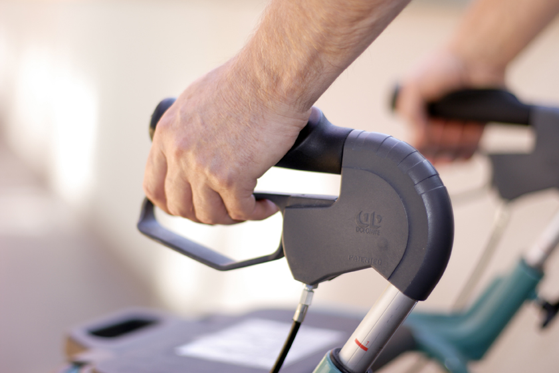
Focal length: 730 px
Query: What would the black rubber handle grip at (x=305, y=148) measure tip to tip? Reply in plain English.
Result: Tip to tip, the black rubber handle grip at (x=305, y=148) measures about 12.4 centimetres.
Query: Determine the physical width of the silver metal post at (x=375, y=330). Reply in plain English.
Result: Measured across, the silver metal post at (x=375, y=330) comes to 2.0 centimetres.
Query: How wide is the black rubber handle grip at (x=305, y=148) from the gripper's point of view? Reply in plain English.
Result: To grasp the black rubber handle grip at (x=305, y=148), the gripper must open about 4.1 centimetres.
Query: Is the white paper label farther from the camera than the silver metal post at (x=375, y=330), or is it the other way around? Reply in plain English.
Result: Of the pair the white paper label and the silver metal post at (x=375, y=330), the one farther out is the white paper label.
